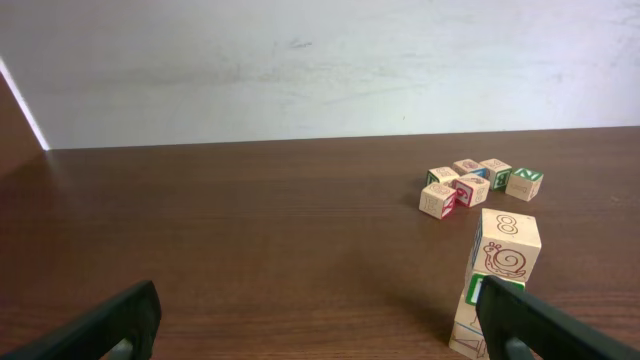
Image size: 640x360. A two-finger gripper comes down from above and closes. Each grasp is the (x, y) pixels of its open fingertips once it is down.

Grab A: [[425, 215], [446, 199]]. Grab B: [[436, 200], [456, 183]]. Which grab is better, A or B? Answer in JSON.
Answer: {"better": "A", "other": "finger_hits_object"}

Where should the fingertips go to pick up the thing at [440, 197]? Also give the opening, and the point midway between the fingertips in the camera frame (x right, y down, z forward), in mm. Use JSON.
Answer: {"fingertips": [[410, 200], [463, 216]], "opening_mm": 66, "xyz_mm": [142, 34, 402]}

